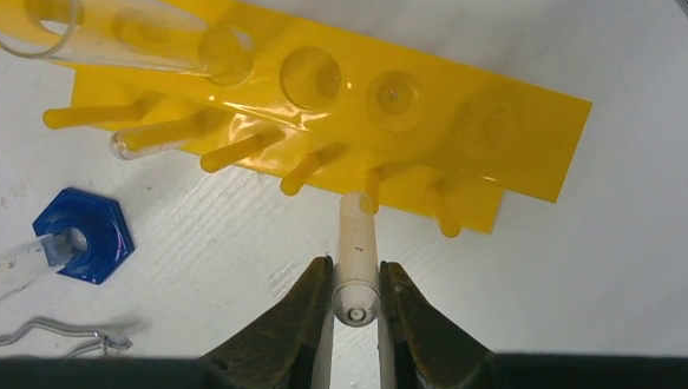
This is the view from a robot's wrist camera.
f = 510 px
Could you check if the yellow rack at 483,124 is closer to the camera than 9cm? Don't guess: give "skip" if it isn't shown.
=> no
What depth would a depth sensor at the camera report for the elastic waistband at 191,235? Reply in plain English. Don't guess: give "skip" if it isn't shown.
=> skip
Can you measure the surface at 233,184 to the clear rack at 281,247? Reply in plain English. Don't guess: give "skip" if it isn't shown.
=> skip
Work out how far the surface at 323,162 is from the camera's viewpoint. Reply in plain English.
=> The distance between the lens and the surface at 323,162 is 27.2cm.
